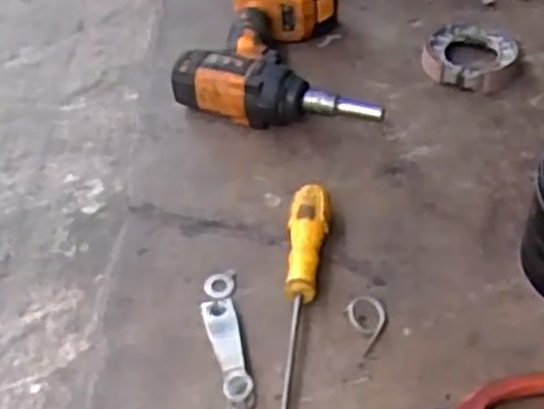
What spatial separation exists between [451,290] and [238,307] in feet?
0.560

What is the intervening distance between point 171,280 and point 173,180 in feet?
0.407

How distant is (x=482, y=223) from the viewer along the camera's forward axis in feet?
2.262

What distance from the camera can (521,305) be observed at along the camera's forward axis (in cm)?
62.1

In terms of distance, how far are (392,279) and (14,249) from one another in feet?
1.093

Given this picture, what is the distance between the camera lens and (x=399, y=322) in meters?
0.607

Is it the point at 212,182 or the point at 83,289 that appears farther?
the point at 212,182

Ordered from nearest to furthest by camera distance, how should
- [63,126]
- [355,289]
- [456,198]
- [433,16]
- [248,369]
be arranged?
1. [248,369]
2. [355,289]
3. [456,198]
4. [63,126]
5. [433,16]

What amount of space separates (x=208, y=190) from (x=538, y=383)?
0.330 meters

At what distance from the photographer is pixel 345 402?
558mm

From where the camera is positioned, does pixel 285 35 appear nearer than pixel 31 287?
No

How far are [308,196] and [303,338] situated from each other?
0.132m

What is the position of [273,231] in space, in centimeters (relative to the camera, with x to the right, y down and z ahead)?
(0.2, 2.3, 68.3)

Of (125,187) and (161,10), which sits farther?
(161,10)

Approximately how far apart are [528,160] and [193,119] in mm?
335

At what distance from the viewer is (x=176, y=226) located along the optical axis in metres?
0.701

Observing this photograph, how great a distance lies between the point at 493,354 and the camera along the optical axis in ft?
1.929

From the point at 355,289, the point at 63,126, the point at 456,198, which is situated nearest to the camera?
the point at 355,289

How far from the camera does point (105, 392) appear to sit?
22.40 inches

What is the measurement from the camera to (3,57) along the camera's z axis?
39.25 inches

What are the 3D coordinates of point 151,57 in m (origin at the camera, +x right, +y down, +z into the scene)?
(-0.140, -0.171, 0.916)

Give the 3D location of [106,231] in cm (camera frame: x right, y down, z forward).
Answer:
(-14.6, 2.3, 70.9)

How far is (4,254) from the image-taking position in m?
0.709
